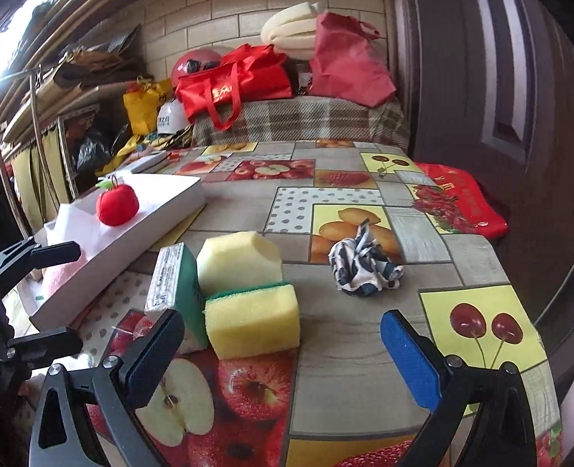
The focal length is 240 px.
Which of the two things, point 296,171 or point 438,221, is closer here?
point 438,221

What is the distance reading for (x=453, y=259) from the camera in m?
0.207

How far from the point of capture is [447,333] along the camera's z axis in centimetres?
14.2

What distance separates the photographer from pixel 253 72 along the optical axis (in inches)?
24.04

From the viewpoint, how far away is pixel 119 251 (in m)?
0.215

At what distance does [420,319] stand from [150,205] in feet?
1.339

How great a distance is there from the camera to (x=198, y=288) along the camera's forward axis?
0.162m

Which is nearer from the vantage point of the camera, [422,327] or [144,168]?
[422,327]

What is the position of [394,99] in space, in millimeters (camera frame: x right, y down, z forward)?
(326, -407, 575)

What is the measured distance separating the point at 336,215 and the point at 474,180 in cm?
57.1

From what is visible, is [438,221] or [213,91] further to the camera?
[213,91]

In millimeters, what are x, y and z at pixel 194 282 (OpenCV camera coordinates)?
(-68, 35, 161)

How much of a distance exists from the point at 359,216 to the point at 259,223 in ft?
0.419

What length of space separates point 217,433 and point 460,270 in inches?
10.08

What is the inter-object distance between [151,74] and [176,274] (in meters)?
1.345

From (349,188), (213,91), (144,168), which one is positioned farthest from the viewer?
(213,91)

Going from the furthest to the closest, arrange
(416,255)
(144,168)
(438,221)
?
(144,168) > (438,221) > (416,255)

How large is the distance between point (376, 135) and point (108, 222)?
695 millimetres

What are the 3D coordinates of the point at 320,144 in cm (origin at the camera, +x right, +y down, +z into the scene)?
(8.7, -22.9, 57.6)

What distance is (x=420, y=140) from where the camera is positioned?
626 millimetres

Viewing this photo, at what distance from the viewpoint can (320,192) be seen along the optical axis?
1.160ft

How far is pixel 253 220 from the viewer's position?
0.300m

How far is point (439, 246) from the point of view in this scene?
226mm
